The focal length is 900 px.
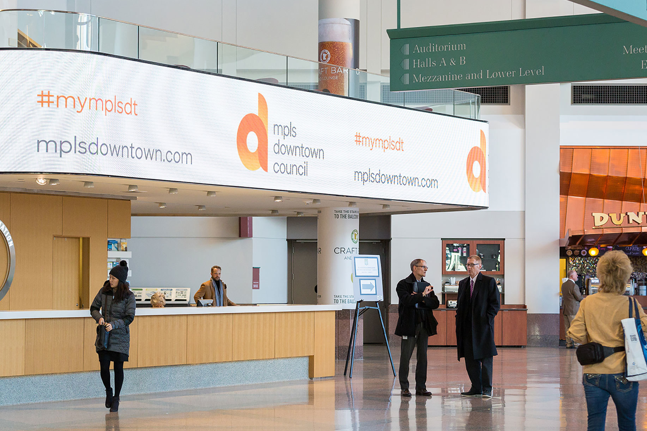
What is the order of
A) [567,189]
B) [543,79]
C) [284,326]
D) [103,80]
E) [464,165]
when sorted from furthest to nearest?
[567,189] > [464,165] > [284,326] > [103,80] > [543,79]

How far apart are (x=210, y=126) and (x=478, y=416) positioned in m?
5.19

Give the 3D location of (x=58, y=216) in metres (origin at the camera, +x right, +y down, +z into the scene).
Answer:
(-4.02, 0.02, 13.79)

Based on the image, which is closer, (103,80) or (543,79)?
(543,79)

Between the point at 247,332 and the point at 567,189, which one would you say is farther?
the point at 567,189

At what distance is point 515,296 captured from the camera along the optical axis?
21280 millimetres

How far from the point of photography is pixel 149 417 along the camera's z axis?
30.9 feet

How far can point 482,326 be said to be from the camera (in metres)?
10.8

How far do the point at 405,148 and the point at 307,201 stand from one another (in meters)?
1.82

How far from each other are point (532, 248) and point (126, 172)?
12688 mm

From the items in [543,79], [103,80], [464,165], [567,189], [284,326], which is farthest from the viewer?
[567,189]

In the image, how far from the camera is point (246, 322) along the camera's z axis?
1258 centimetres

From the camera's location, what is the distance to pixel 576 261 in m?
21.5

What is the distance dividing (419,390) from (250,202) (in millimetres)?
5344

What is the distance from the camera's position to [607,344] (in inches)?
235

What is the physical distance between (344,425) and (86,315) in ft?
12.8

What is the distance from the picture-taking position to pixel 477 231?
21464 mm

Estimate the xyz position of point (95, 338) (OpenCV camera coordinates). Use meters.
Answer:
(-2.82, 1.52, 11.16)

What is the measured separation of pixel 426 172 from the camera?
1494 centimetres

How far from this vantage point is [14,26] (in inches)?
431

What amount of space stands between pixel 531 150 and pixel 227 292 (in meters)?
7.91

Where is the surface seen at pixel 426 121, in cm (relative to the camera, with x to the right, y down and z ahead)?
(172, -156, 1500)

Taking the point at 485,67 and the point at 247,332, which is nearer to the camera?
the point at 485,67
